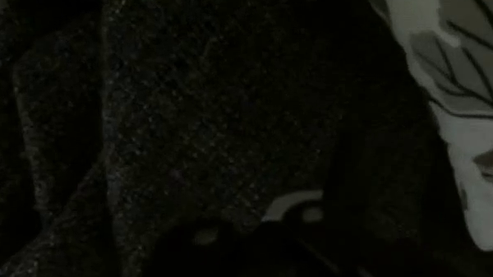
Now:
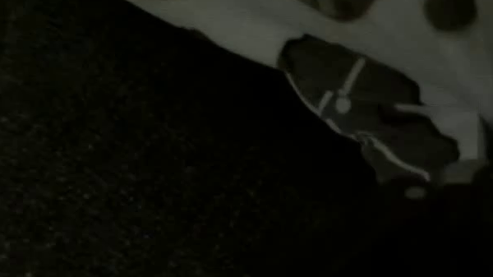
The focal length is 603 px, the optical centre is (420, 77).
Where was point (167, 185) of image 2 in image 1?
out of view
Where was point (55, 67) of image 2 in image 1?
out of view
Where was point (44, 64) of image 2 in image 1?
out of view
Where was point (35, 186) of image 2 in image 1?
out of view
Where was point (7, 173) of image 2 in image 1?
out of view
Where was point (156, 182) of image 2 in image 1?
out of view
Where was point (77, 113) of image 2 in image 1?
out of view
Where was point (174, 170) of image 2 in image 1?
out of view
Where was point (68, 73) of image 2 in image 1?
out of view
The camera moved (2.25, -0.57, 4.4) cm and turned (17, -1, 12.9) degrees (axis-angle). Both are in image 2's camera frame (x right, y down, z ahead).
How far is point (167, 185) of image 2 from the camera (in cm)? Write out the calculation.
Match in image 1: out of view, so can't triangulate
Depth: about 22.1 cm
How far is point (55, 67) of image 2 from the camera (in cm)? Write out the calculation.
Match in image 1: out of view, so can't triangulate
Depth: about 22.9 cm
